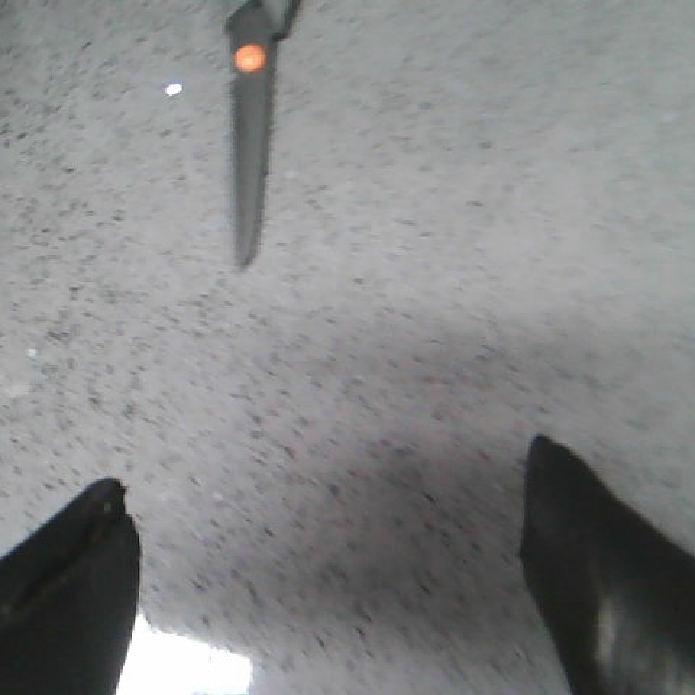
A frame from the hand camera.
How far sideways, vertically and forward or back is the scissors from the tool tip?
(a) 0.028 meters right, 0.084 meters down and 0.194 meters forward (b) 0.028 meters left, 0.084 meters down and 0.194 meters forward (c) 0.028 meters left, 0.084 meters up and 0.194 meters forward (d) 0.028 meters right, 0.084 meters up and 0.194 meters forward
(c)
